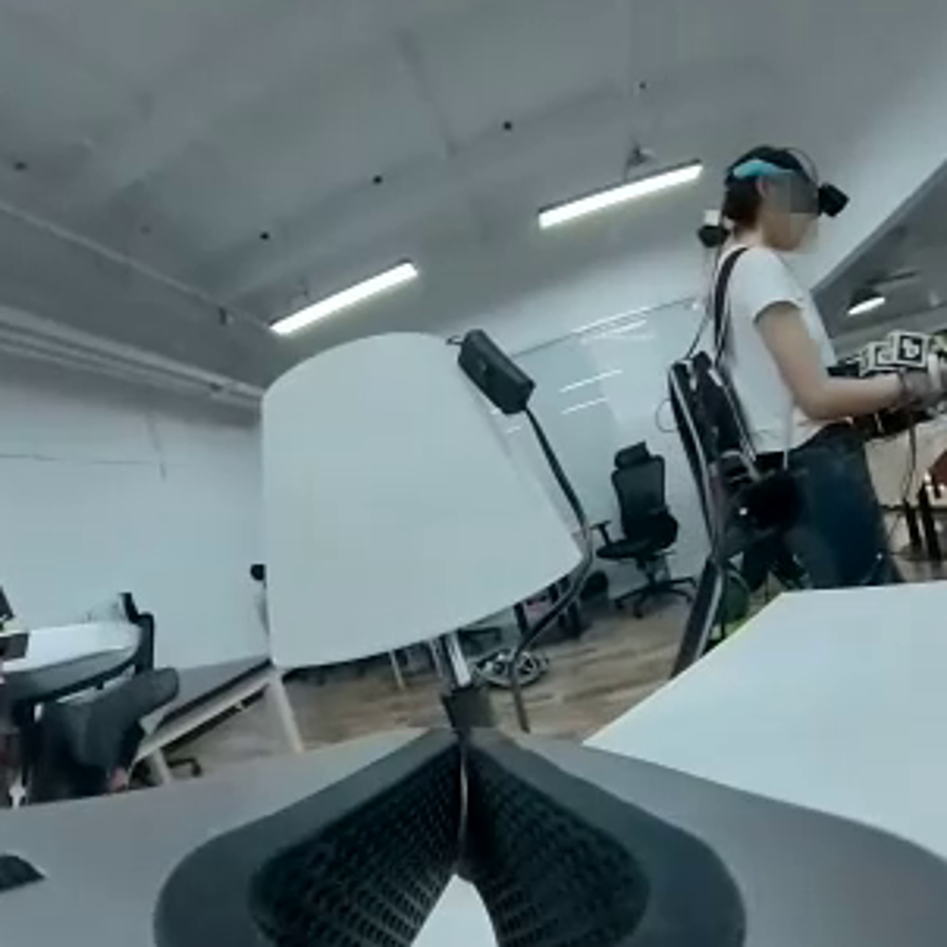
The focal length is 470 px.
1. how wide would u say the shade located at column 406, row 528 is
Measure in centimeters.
15.3 cm
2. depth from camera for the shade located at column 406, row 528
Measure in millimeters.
240 mm
